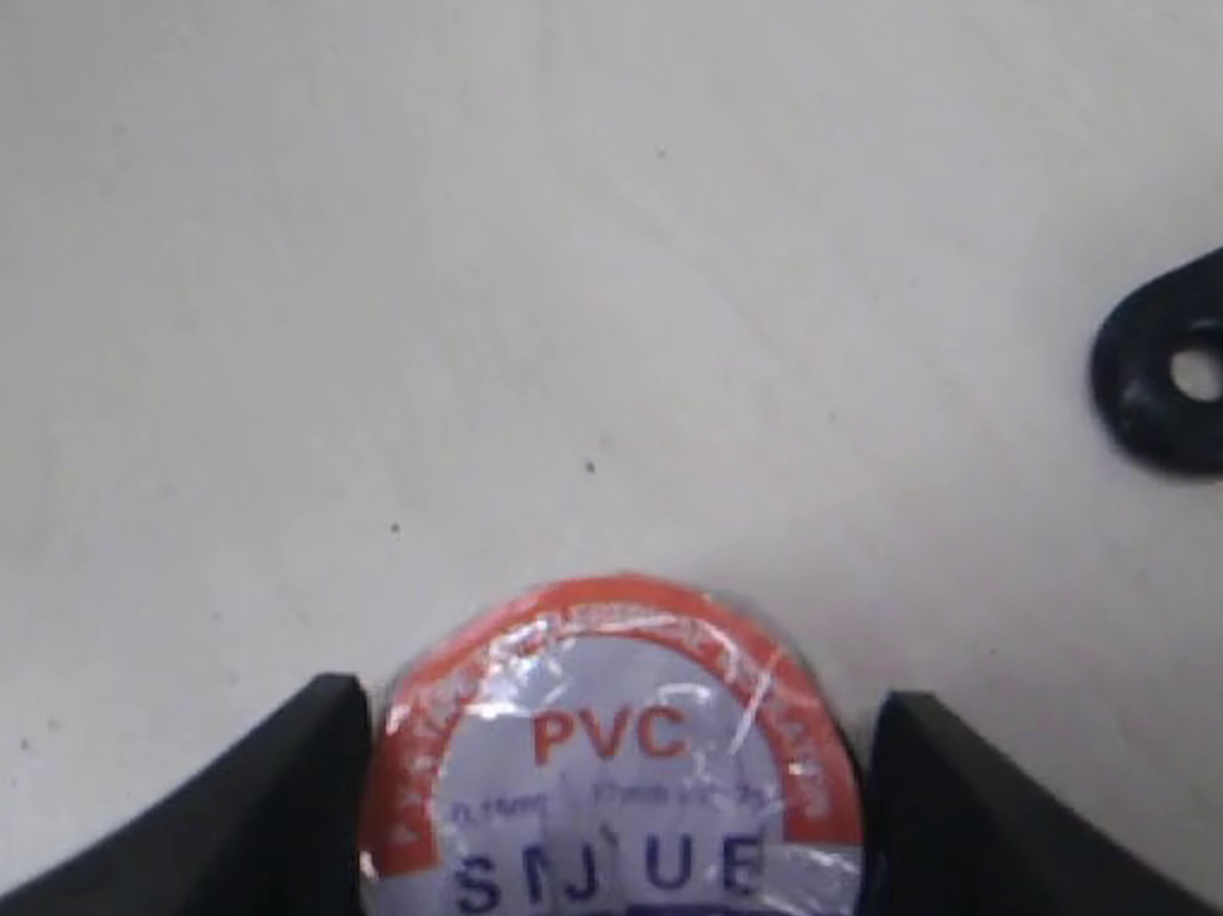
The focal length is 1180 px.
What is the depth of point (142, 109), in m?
0.15
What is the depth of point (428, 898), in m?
0.08
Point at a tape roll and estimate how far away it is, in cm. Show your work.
Pixel: (612, 835)
Edge pixels: (360, 838), (864, 838)
Size in pixels = 864 - 360 = 504 px
Actual size ≈ 4.6 cm
Depth = focal length * actual size / size in pixels = 1180 * 4.6 / 504 = 10.8 cm
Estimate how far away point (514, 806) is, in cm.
8.9
